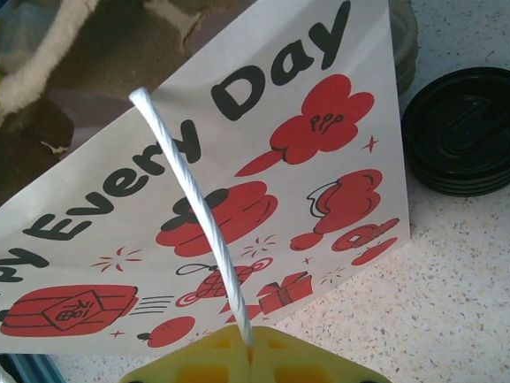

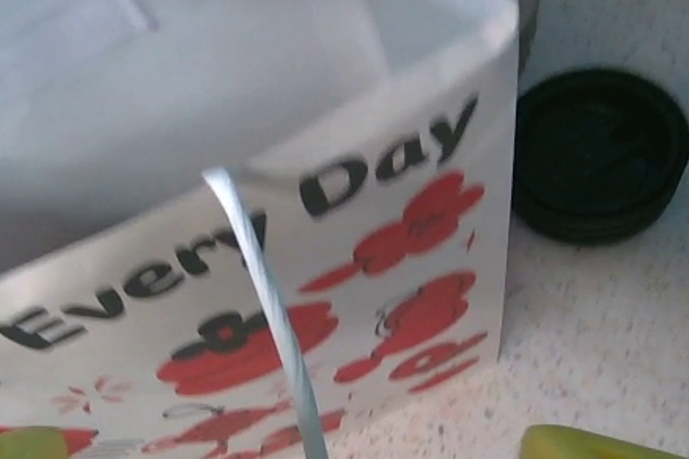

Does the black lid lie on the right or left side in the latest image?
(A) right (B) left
A
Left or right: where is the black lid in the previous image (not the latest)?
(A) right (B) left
A
